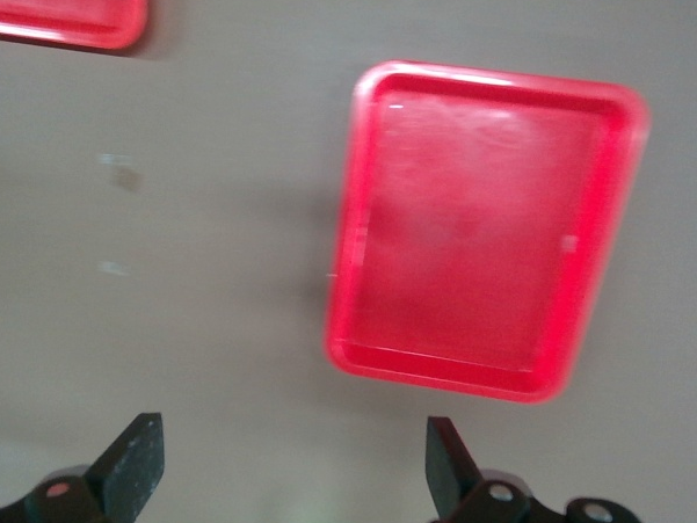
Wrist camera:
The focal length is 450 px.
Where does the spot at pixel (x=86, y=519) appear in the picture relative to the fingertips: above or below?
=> The spot at pixel (x=86, y=519) appears below the fingertips in the picture.
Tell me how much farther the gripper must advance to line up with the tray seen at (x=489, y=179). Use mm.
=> Around 309 millimetres forward.
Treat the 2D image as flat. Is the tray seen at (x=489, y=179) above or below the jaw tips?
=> The tray seen at (x=489, y=179) appears above the jaw tips in the 2D image.
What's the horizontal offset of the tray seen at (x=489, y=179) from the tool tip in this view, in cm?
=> From here, 17.9 centimetres right.
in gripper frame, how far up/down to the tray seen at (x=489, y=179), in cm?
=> Move 11.0 centimetres up.
